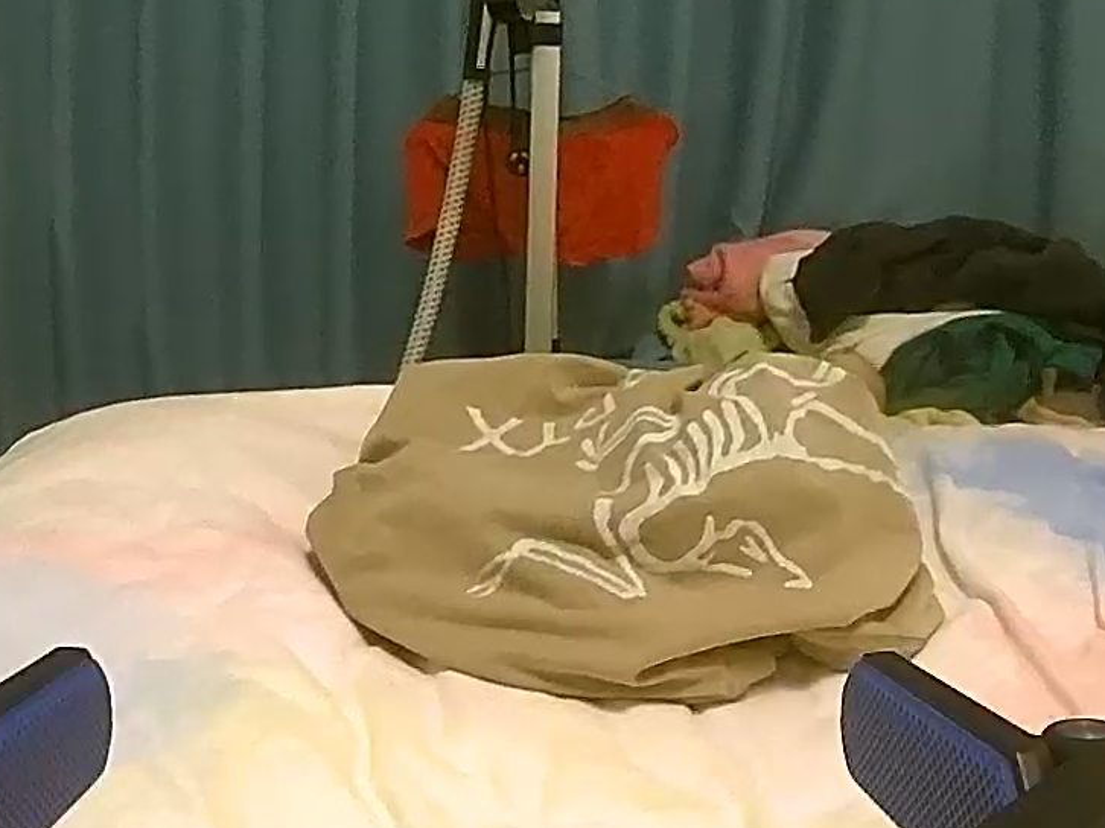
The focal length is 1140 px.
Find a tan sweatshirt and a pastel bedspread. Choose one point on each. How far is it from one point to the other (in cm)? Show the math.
Tan sweatshirt: pixel (623, 527), depth ~ 50.8 cm
Pastel bedspread: pixel (224, 697), depth ~ 47.5 cm
Offset across the image ~ 19.0 cm
Depth offset = 50.8 - 47.5 = 3.3 cm
Distance = sqrt(offset across the image**2 + depth offset**2) = sqrt(19.0**2 + 3.3**2) = 19.3 cm
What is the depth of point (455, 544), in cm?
54.0
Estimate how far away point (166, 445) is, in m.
0.741
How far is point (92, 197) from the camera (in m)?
1.875
